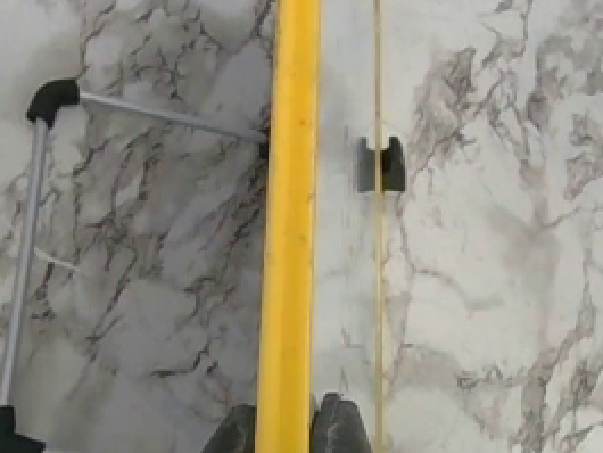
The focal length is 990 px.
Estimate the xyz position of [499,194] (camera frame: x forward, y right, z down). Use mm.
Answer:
(524, 106, -16)

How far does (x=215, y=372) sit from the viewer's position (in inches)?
15.43

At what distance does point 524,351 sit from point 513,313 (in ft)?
0.067

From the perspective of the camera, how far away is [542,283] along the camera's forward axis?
51.5 centimetres

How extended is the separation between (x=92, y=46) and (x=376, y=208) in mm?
150

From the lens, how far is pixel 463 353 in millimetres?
465

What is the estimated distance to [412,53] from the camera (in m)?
0.536

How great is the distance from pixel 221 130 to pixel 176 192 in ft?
0.137

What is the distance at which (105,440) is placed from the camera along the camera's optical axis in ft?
1.174

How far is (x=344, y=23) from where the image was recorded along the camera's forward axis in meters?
0.518

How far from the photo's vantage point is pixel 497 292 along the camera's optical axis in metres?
0.495

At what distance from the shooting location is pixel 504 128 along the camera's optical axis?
21.64 inches

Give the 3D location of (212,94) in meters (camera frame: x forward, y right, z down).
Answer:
(0.452, -0.039, -0.059)

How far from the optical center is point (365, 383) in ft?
1.408

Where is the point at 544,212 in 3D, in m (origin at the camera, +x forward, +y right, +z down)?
(0.537, 0.134, -0.007)
